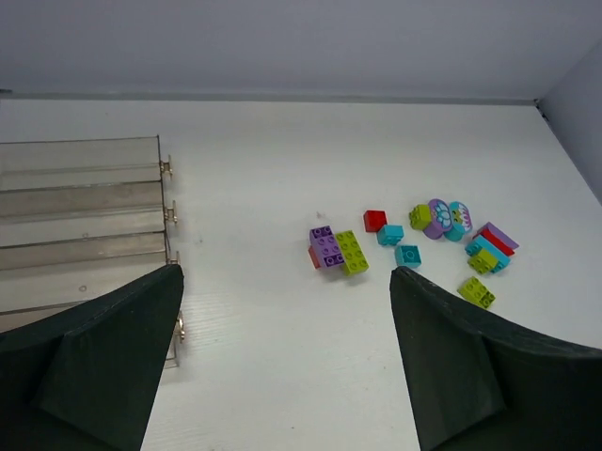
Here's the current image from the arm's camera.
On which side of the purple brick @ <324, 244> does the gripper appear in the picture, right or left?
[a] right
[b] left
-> [b]
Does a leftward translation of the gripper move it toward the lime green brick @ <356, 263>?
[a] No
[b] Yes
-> [a]
